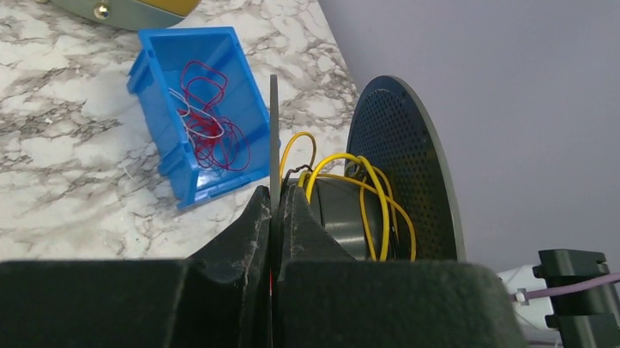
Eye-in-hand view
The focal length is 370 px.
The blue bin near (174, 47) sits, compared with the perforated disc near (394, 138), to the left in the photo.
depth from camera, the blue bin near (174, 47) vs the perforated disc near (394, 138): farther
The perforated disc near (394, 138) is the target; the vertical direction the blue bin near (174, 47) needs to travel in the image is down.
